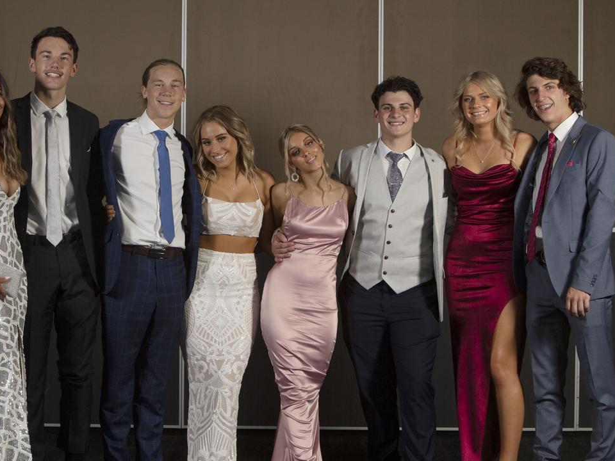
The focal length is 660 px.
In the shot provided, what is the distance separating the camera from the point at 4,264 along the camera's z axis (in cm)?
261

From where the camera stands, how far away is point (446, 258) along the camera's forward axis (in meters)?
3.16

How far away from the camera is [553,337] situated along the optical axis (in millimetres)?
2934

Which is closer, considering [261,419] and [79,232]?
[79,232]

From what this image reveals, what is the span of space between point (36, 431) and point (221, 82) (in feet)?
7.58

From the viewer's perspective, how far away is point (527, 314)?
2982mm

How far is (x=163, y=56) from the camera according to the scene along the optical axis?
4131 mm

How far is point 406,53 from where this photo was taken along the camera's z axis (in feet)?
13.7

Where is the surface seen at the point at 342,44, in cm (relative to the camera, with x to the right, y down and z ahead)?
(22, -118, 417)

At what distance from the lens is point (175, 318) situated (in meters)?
2.98

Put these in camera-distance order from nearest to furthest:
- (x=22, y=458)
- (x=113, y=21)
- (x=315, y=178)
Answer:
(x=22, y=458)
(x=315, y=178)
(x=113, y=21)

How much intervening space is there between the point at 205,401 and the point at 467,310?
1.29 m

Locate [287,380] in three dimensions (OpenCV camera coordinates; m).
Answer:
(-0.09, 0.69, 3.02)

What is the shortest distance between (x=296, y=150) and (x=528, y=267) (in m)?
1.17

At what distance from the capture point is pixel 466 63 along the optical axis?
421 centimetres

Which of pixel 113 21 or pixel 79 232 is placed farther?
pixel 113 21

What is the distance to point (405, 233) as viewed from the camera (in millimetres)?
2982

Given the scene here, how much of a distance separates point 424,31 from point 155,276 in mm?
2412

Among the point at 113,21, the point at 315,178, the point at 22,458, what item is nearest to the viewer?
the point at 22,458

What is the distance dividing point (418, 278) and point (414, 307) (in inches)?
5.1

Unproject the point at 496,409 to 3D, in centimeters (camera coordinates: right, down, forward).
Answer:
(91, 86, 321)

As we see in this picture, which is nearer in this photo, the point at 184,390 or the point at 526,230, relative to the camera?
the point at 526,230

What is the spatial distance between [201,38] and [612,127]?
2.67 meters
